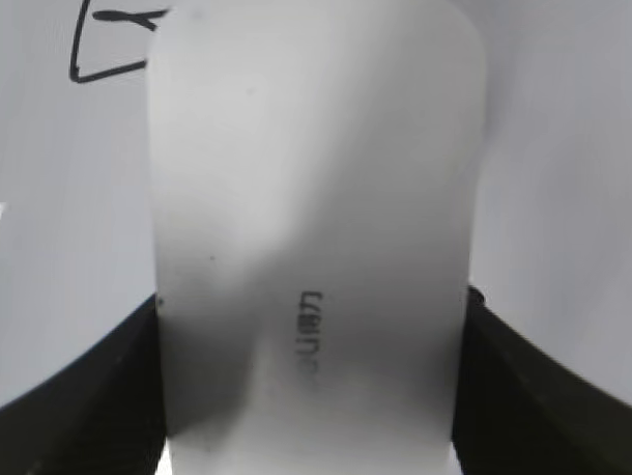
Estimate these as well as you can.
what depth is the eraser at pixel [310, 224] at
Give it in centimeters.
9.8 cm
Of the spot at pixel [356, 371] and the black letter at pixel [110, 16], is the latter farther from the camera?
Yes
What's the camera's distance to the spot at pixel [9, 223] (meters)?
0.255 m
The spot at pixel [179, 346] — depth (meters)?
0.103 m
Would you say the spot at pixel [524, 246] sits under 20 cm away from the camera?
No
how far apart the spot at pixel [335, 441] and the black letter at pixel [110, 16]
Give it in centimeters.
22.3 cm
